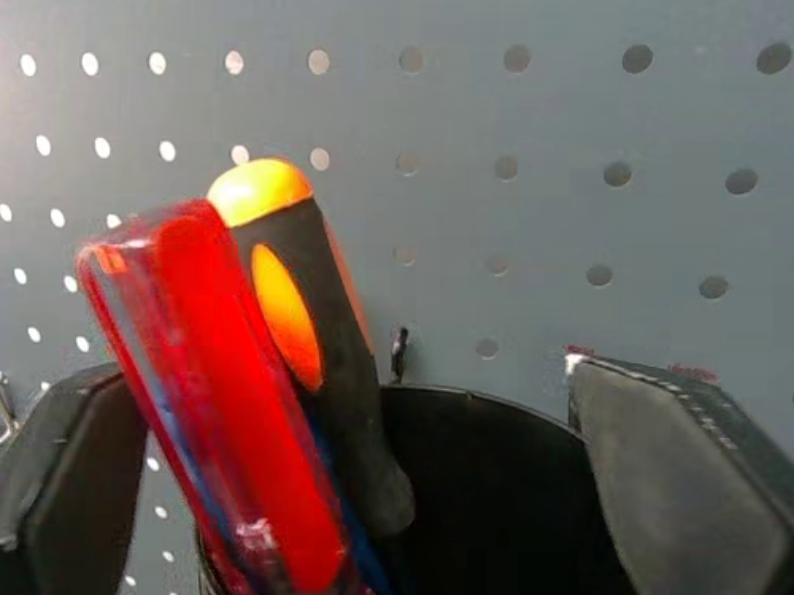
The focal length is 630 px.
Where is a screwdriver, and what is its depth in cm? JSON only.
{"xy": [291, 256], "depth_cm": 11.7}
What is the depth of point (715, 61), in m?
0.138
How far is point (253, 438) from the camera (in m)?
0.091
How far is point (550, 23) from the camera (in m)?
0.148
